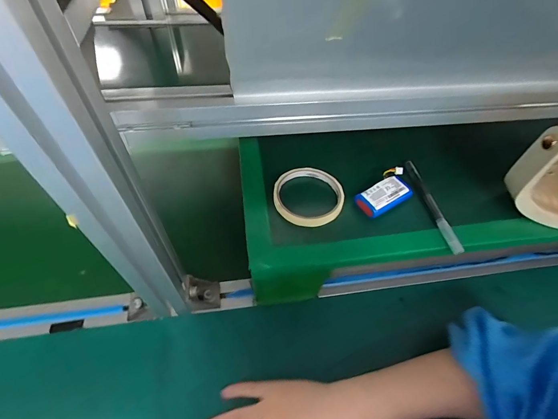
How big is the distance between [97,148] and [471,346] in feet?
1.265

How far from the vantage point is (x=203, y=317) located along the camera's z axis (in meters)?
0.396

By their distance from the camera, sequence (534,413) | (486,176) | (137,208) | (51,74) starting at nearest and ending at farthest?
(51,74) → (137,208) → (534,413) → (486,176)

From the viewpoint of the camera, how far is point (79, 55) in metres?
0.158

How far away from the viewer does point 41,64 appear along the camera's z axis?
0.127m

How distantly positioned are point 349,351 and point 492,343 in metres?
0.156

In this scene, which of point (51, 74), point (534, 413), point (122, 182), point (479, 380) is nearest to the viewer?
point (51, 74)

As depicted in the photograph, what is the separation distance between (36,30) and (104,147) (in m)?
0.066

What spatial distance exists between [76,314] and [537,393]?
20.00 inches

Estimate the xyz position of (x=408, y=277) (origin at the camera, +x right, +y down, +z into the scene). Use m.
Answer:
(0.186, 0.098, 0.431)

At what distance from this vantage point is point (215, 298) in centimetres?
40.0

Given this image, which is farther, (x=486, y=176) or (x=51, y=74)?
(x=486, y=176)

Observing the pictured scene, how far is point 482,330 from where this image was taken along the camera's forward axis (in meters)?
0.327

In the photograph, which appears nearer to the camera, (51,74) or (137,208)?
(51,74)

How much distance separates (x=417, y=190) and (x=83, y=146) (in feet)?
1.246

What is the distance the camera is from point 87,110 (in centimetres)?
16.2

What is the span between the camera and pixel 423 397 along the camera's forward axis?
0.305 meters

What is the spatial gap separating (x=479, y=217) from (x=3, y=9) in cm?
53.9

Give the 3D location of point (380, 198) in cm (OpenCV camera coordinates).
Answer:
(12.5, -1.4, 36.7)

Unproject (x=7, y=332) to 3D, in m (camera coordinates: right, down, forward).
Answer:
(-0.334, 0.151, 0.368)

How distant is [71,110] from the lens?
0.147 metres

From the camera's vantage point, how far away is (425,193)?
0.390m

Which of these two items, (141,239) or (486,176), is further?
(486,176)
